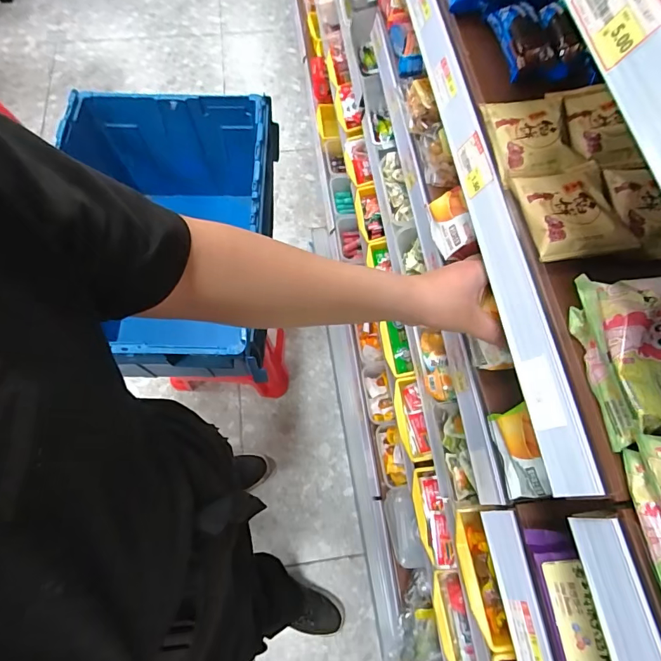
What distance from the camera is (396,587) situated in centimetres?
106.7

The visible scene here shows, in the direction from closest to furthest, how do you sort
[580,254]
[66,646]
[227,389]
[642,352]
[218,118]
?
[66,646]
[642,352]
[580,254]
[218,118]
[227,389]

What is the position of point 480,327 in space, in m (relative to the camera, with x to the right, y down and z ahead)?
(0.161, -0.004, 0.442)

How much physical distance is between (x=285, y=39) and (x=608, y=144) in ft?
7.749

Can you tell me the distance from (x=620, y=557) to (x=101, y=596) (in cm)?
36.6

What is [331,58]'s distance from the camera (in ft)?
4.487

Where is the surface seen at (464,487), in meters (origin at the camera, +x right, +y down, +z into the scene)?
(0.216, 0.254, 0.666)

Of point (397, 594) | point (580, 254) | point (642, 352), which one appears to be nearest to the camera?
point (642, 352)

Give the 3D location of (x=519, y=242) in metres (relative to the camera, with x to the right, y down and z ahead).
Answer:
(0.193, -0.089, 0.418)

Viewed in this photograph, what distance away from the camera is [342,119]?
126.7cm

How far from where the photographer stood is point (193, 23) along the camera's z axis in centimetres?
226.3

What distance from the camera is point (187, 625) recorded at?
31.2cm

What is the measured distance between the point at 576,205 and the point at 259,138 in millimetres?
647

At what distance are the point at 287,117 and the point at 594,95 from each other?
5.962ft

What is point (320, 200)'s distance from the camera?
176.2 cm

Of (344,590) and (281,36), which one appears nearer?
(344,590)

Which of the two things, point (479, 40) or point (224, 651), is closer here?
point (224, 651)

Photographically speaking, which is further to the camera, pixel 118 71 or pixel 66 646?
pixel 118 71

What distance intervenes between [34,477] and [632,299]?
0.415m

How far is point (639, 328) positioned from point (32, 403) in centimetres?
40.6

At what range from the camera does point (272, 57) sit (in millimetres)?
2167

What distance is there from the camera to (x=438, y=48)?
0.537m

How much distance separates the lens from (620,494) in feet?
1.046
